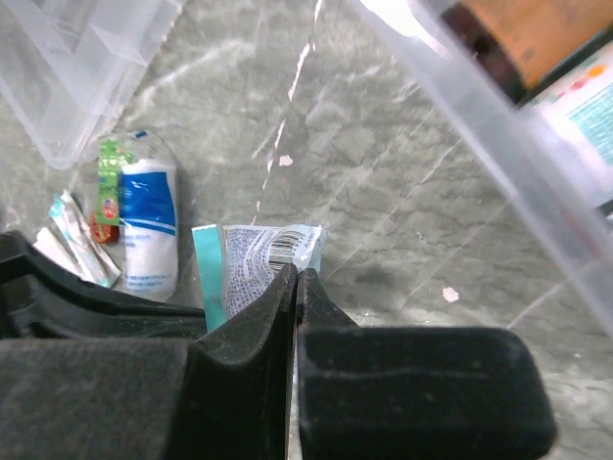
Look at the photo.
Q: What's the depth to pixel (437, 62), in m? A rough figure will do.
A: 0.18 m.
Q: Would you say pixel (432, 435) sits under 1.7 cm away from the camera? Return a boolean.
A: False
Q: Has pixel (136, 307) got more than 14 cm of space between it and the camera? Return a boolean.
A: True
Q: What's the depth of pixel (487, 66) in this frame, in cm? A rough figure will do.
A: About 13 cm.
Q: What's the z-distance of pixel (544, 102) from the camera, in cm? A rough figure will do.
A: 12 cm, roughly.
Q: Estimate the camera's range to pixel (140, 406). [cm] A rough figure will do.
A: It's about 3 cm away.
